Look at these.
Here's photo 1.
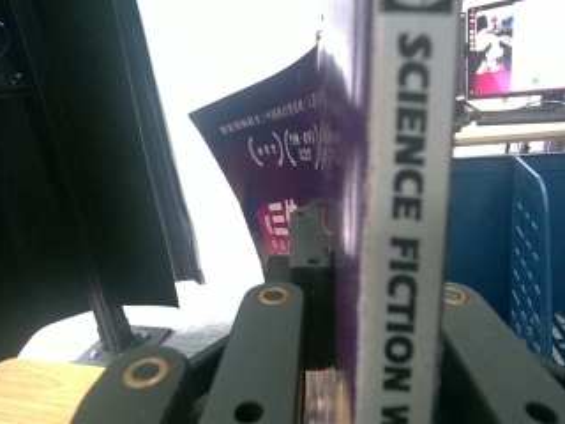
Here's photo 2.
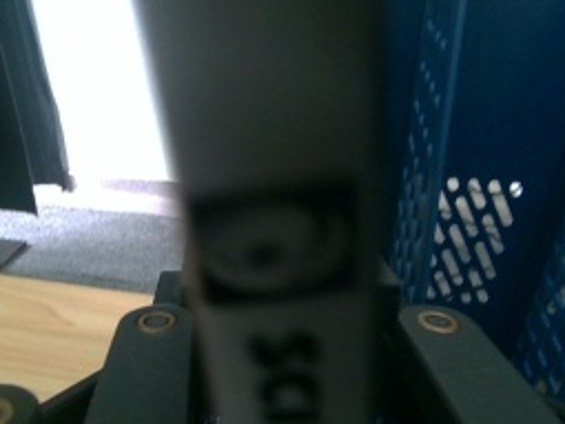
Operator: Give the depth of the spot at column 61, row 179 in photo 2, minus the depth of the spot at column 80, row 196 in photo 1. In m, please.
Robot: 0.38m
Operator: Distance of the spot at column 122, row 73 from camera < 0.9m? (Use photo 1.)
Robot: no
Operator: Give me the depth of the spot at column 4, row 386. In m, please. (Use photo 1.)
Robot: 0.55m
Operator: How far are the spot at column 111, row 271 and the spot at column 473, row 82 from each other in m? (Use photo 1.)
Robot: 1.68m
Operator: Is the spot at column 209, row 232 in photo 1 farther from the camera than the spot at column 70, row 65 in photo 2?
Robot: yes
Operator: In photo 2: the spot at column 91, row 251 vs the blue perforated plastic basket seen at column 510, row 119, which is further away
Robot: the spot at column 91, row 251
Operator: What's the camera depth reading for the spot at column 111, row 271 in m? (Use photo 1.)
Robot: 1.57m
